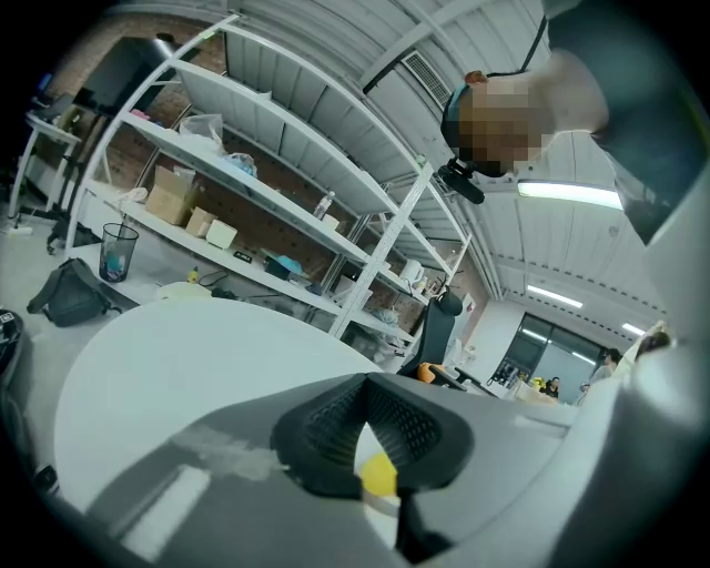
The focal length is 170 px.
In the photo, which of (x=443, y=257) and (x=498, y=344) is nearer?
(x=443, y=257)

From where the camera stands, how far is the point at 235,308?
27.9cm

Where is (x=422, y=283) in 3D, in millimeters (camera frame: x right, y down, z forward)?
(602, -30, 1557)

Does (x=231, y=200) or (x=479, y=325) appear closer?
(x=231, y=200)

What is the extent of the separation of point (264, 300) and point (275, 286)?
0.43 metres

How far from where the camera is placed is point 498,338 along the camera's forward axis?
3.54m

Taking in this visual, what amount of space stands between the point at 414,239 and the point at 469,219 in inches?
56.54

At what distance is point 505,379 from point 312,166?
5.48 m

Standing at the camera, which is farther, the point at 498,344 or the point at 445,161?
the point at 498,344

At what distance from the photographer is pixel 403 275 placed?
1.48m

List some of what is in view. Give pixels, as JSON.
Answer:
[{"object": "corn", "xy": [379, 475]}]

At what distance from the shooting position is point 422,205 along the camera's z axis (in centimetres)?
150.4

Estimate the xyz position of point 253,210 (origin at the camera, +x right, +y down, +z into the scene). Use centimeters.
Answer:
(-84.4, -61.0, 113.9)

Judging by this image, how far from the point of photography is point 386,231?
111.1 centimetres

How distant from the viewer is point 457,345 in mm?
2254

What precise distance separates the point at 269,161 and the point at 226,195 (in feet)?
1.42

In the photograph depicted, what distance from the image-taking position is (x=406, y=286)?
1.33m

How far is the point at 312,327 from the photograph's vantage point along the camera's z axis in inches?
15.41
